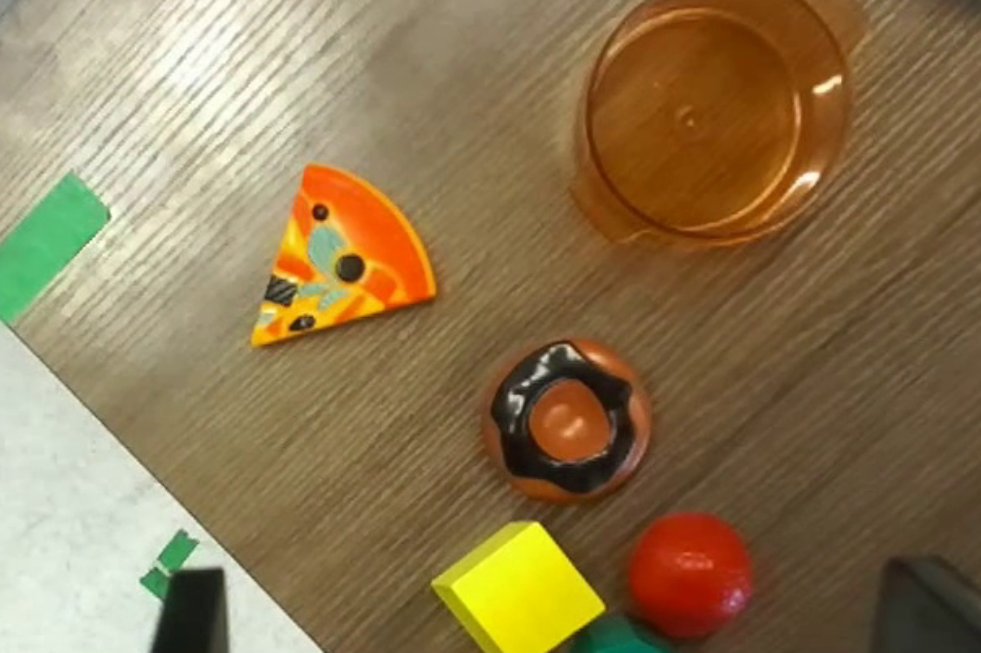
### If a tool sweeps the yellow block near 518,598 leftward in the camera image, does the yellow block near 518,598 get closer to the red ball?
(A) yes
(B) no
(B)

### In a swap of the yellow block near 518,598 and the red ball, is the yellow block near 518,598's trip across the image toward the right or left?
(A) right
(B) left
(A)

